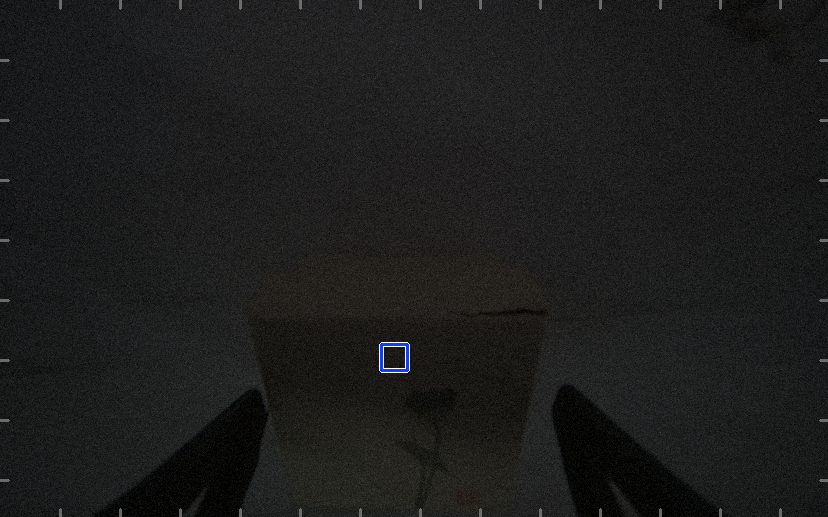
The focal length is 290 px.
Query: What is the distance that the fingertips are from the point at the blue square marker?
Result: 2.3 cm
